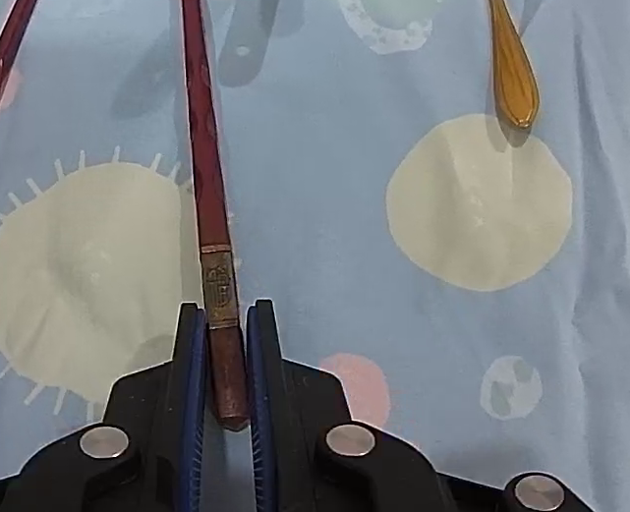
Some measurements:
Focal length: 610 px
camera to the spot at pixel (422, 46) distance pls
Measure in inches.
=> 6.5 in
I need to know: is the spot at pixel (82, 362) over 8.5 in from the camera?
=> no
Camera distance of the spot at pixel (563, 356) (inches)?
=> 5.0 in
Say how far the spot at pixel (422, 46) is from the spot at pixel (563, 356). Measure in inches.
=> 3.7 in
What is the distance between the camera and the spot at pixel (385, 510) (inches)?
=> 2.7 in
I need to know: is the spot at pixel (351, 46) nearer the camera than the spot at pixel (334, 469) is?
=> no
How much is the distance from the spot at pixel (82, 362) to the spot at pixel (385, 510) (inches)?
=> 3.4 in
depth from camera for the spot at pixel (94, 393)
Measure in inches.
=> 4.9 in
